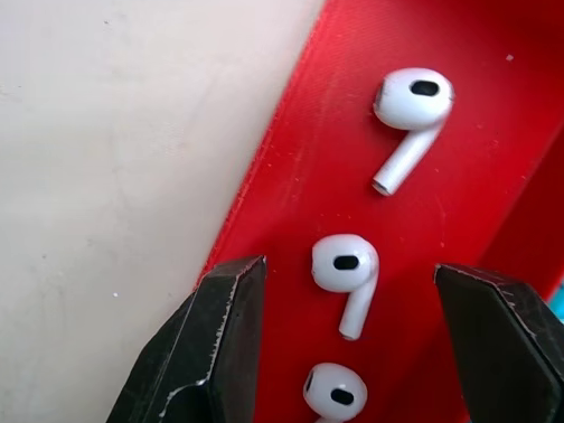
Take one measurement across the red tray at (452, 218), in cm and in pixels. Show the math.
Physical size: about 7.7 cm
Endpoints: (279, 104), (556, 287)
Size in pixels = sqrt((556 - 279)^2 + (287 - 104)^2) = 332 px
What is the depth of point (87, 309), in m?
0.12
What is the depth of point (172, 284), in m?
0.12
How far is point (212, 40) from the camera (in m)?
0.11
